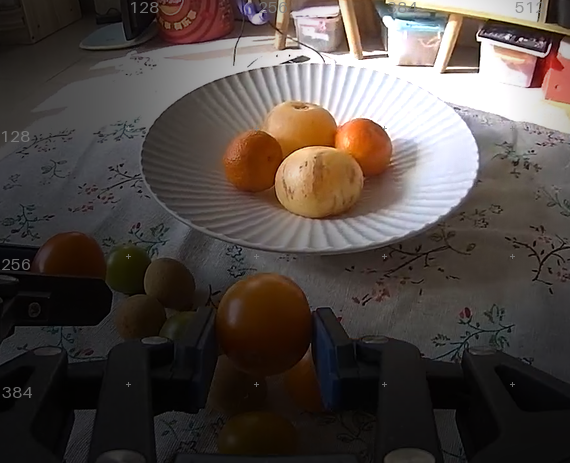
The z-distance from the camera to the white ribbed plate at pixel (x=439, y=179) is 27.2 cm.
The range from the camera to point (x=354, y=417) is 19.9 cm.
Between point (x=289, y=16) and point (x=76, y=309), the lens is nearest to point (x=76, y=309).
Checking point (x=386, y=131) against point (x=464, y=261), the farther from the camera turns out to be point (x=386, y=131).
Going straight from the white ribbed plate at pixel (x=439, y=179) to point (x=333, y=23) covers 104.3 cm.
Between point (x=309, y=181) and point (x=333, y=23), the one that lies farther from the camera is point (x=333, y=23).
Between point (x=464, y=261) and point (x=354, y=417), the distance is 11.0 cm.
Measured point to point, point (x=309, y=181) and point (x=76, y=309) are 14.4 cm apart.
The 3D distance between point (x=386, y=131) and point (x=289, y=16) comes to 105.3 cm.
